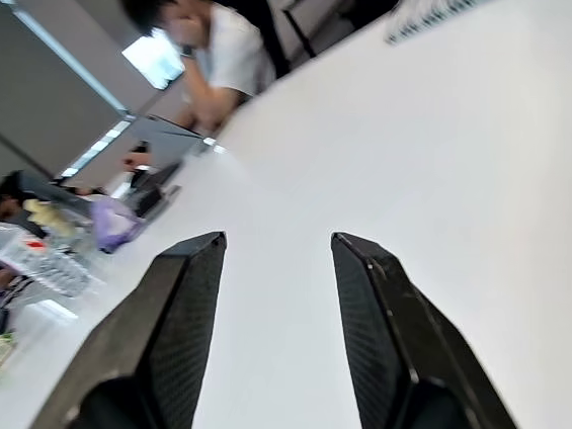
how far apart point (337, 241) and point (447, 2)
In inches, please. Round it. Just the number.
19
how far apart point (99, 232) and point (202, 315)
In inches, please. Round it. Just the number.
26
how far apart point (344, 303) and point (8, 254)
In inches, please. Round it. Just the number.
26
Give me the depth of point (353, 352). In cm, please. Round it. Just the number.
8
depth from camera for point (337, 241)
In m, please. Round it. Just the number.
0.09
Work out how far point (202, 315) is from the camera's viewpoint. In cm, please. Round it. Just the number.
8
